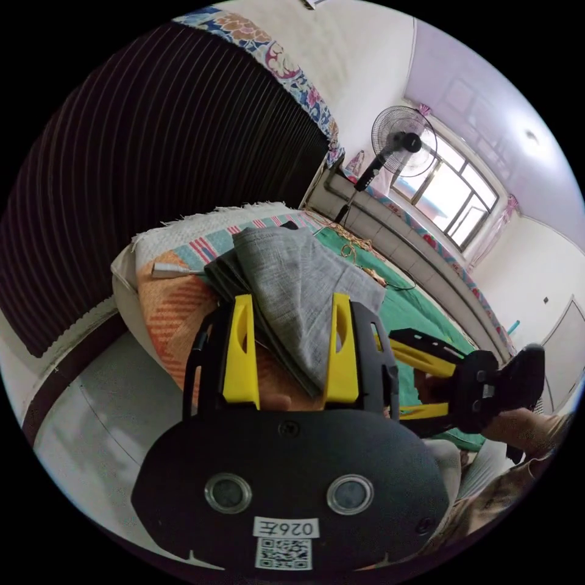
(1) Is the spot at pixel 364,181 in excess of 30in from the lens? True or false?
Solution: true
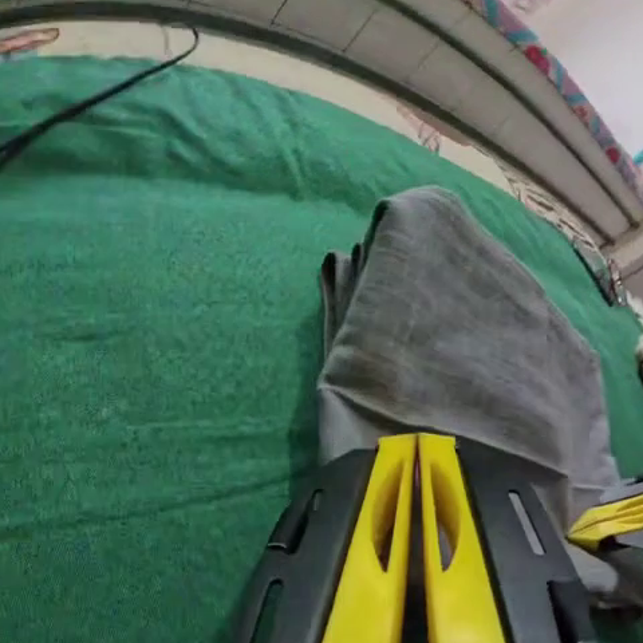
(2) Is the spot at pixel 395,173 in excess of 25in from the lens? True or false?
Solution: false
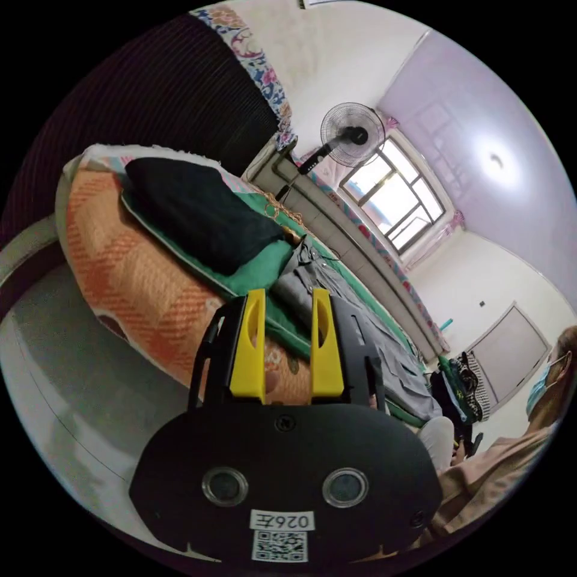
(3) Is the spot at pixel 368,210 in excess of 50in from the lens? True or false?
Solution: true
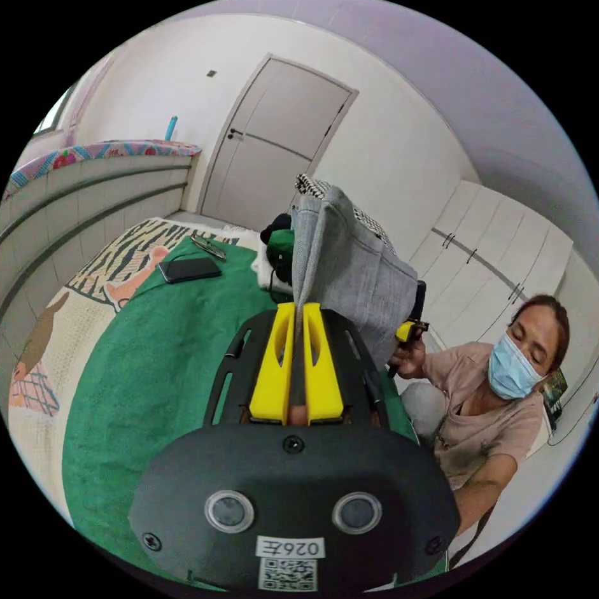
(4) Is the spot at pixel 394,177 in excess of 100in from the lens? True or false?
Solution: false
